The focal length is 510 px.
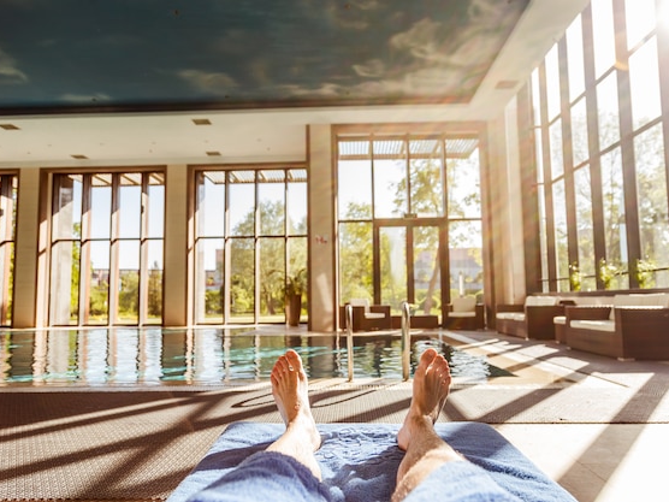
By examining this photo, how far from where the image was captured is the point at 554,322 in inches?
281

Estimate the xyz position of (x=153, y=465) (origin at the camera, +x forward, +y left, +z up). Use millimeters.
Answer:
(1790, 635, -751)

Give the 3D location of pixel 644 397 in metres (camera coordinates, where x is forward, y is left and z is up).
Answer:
(3.04, -1.84, -0.87)

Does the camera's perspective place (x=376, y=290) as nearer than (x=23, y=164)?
Yes

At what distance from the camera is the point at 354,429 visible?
202 cm

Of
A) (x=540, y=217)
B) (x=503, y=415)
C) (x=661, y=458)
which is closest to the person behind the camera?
(x=661, y=458)

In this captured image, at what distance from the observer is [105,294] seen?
42.7 feet

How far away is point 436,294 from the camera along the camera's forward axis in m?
10.4

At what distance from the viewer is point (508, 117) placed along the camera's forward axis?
1024 cm

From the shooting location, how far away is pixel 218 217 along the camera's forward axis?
13.0 m

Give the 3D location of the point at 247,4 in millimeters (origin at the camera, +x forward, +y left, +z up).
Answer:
(6144, 1050, 2967)

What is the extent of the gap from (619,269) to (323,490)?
23.8 ft

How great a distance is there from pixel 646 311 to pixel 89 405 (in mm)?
4959

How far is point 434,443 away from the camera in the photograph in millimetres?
1195

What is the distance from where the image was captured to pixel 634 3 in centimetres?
678

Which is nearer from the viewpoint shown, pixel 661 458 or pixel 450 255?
pixel 661 458

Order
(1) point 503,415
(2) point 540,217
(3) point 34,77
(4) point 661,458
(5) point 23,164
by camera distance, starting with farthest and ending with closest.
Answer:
(5) point 23,164
(2) point 540,217
(3) point 34,77
(1) point 503,415
(4) point 661,458

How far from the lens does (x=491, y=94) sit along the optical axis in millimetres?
8998

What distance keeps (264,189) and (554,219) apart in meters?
6.97

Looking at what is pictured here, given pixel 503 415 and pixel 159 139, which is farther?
pixel 159 139

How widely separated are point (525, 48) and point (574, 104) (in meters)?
1.67

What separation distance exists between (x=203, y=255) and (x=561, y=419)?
1132 centimetres

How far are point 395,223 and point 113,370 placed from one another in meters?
6.86
